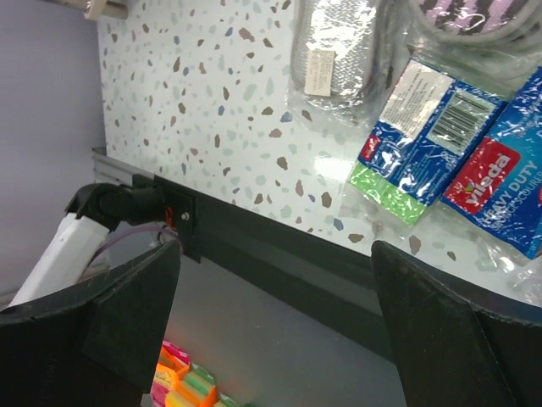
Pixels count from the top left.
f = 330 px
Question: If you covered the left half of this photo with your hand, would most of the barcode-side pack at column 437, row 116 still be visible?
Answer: Yes

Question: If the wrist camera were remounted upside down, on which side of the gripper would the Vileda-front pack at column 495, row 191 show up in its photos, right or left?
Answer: Left

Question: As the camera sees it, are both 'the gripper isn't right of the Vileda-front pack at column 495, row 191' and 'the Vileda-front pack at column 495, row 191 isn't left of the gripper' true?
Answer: Yes

